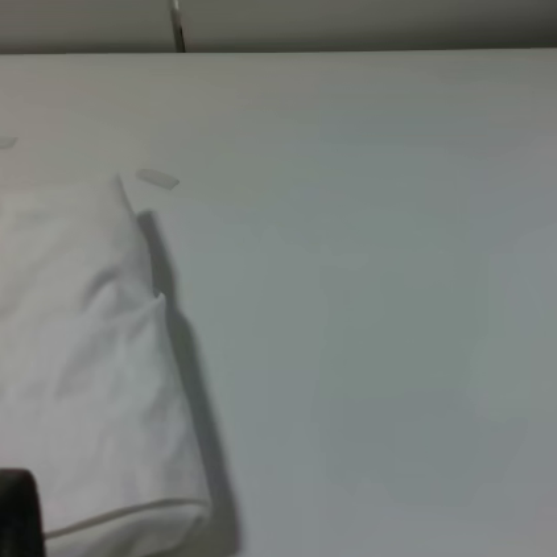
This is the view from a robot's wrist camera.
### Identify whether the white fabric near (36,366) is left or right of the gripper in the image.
The answer is left.

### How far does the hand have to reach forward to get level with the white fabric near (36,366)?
267 millimeters along the approach axis.

